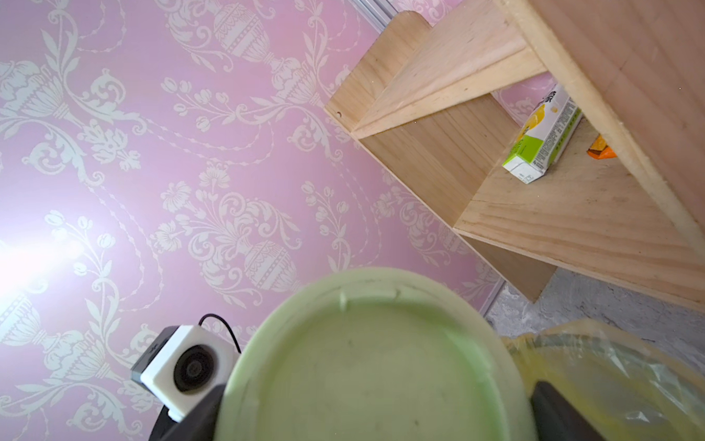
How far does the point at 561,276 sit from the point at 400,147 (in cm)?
36.2

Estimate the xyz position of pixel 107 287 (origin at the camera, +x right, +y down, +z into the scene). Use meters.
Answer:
(-0.401, 0.101, 0.615)

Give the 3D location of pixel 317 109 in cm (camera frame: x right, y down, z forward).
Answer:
(-6.4, -19.9, 66.7)

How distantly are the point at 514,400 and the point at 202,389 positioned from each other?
164mm

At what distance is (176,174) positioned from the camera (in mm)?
621

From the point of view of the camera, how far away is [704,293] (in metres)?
0.229

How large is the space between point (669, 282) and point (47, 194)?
0.787 metres

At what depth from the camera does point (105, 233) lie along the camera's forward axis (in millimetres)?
605

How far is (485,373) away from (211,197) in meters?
0.625

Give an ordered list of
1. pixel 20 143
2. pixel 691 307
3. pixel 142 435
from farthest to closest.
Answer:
pixel 142 435
pixel 20 143
pixel 691 307

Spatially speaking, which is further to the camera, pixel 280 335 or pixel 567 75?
pixel 567 75

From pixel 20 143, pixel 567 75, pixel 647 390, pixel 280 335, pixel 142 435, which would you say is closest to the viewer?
pixel 280 335

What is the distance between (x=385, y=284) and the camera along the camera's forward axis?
89 millimetres

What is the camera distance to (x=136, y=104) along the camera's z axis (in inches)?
23.43

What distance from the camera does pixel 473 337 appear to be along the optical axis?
0.277ft

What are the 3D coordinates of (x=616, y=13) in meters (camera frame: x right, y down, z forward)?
(0.115, -0.084, 0.141)

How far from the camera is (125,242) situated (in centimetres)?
61.4

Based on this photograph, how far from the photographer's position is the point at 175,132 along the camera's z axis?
0.614 metres

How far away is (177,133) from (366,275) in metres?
0.622

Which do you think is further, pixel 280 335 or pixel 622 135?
pixel 622 135

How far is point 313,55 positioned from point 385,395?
66.2 centimetres

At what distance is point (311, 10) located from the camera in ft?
2.122

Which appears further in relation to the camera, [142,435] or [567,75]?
[142,435]
